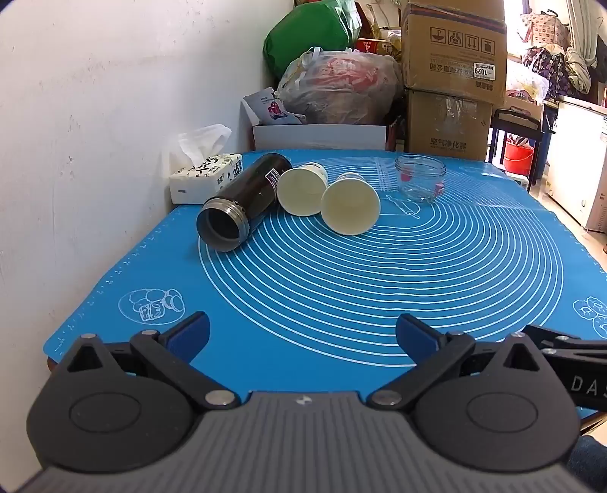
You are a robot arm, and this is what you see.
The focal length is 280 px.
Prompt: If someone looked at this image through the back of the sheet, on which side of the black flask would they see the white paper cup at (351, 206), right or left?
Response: left

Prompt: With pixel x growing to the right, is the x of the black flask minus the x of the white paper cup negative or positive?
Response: negative

